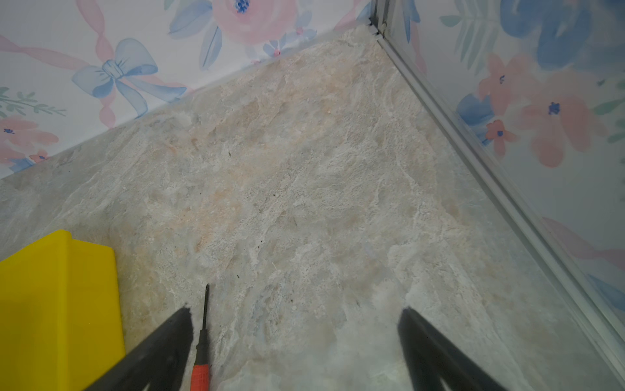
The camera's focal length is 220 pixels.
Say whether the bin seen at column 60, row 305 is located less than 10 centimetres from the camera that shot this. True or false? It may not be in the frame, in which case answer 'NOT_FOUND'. False
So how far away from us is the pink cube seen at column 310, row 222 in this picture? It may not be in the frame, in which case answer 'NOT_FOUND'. NOT_FOUND
